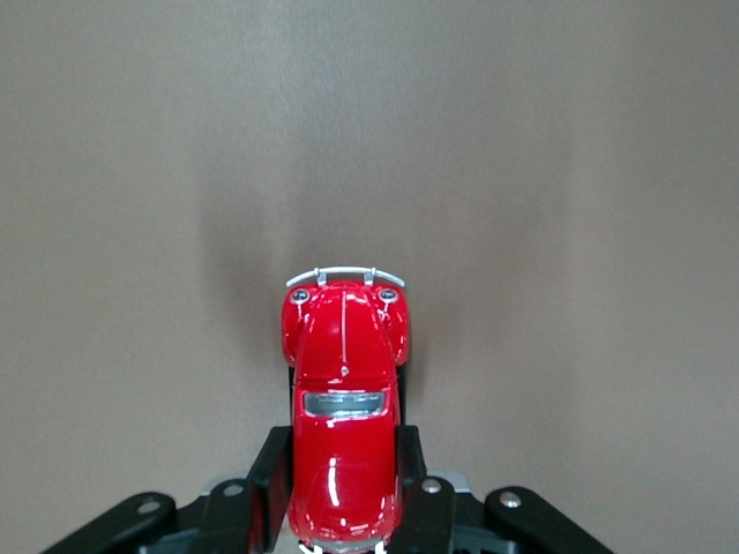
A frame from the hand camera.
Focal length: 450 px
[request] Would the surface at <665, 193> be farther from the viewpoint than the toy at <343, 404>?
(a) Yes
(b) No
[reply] a
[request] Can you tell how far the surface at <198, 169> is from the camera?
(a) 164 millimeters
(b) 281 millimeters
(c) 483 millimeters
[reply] a
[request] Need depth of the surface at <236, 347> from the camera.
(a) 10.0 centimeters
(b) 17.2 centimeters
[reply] b
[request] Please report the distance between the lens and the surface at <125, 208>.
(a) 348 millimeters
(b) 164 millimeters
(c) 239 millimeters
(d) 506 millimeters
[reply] b
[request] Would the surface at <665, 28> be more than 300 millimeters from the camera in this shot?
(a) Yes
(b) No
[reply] b
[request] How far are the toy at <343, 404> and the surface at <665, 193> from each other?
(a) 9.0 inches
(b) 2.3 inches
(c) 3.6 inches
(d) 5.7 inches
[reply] d
